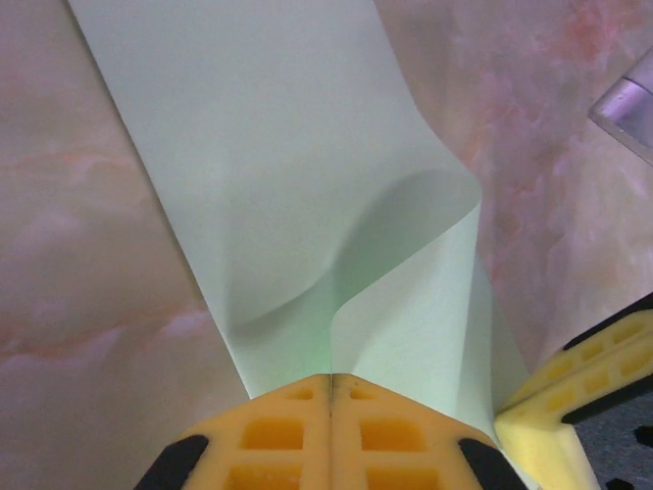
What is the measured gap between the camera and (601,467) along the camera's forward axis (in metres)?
0.101

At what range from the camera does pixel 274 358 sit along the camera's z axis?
10.4 centimetres

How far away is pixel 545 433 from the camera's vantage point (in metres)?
0.109

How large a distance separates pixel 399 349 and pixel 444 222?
46 mm

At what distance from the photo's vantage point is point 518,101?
181 mm

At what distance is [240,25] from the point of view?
4.62 inches

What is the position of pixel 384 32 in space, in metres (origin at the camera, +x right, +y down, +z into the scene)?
(0.021, -0.078, 0.146)

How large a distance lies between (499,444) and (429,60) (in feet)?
0.470

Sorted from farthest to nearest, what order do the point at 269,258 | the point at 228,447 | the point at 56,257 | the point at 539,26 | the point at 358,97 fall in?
the point at 539,26
the point at 358,97
the point at 269,258
the point at 56,257
the point at 228,447

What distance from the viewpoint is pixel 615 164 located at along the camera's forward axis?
21.7 cm

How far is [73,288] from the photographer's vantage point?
86mm

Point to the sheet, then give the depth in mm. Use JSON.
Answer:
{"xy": [275, 153], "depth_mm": 115}

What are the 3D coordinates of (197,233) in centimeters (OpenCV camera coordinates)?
(-3.3, -0.3, 10.1)

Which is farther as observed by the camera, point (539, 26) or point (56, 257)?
point (539, 26)

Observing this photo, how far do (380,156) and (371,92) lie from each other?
0.083 ft

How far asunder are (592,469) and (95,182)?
141mm

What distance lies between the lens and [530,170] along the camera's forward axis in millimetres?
177

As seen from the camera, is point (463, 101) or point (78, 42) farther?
point (463, 101)
